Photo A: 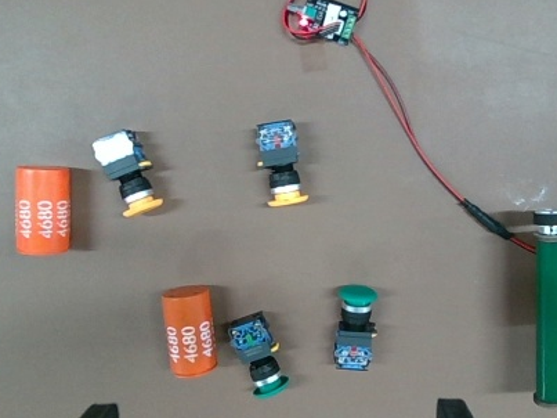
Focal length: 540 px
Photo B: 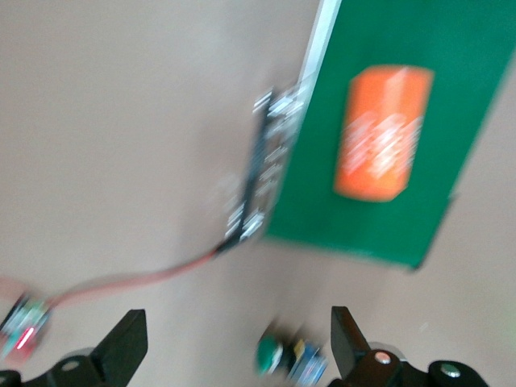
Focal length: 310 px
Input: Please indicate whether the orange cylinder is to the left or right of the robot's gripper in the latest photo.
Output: right
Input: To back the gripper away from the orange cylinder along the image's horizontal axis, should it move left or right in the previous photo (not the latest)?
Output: right
